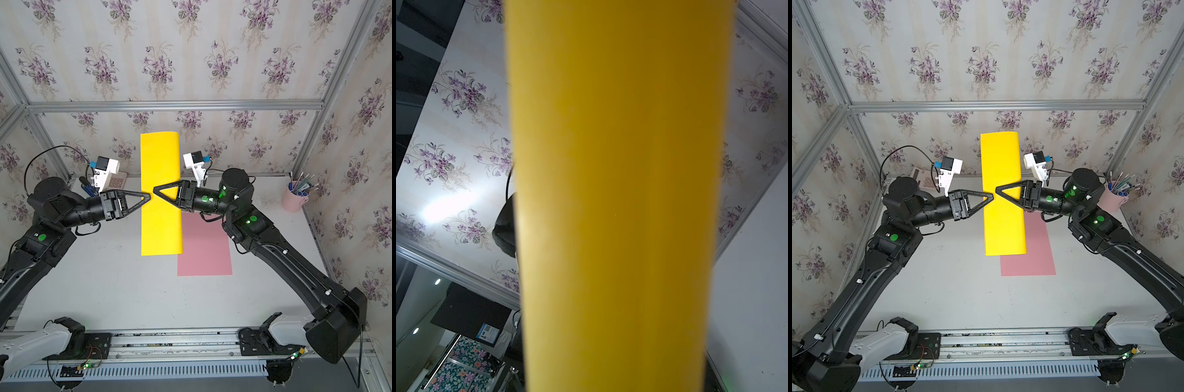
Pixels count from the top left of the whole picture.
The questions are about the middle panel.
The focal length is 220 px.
Tell me by how much the surface at (458,49) is farther from the camera than the surface at (566,358).
A) 42.7 in B) 29.8 in C) 20.8 in D) 61.2 in
Answer: C
Tell me by how much the surface at (464,85) is farther from the camera than the surface at (576,351).
A) 4.4 in B) 21.7 in C) 12.7 in D) 7.5 in
Answer: B
Tell me by how much the surface at (476,240) is farther from the camera than the surface at (645,349).
A) 55.6 in B) 12.1 in C) 26.0 in D) 119.2 in
Answer: C
Please tell me the depth of the surface at (520,163) as seen from the camera.
A) 1.3 in B) 2.7 in
Answer: B
If you measured straight from the surface at (576,351) to the surface at (520,163) with a ruler, what would you get?
A) 4.5 in B) 1.2 in C) 2.4 in
Answer: C
The surface at (566,358) to the surface at (476,240), how far?
A) 14.2 in B) 61.8 in C) 29.6 in
Answer: C
